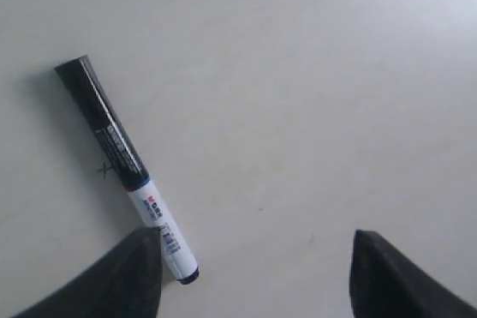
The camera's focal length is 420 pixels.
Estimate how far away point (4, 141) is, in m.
0.215
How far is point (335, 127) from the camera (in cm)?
30.7
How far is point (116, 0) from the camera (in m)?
0.231
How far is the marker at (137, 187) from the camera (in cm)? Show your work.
Actual size ≈ 14.5 cm
Opposite edges: (70, 61), (189, 283)
Apparent size = √((189 − 70)² + (283 − 61)²) = 252 px
Depth = focal length × actual size ÷ apparent size = 420 × 14.5 ÷ 252 = 24.2 cm
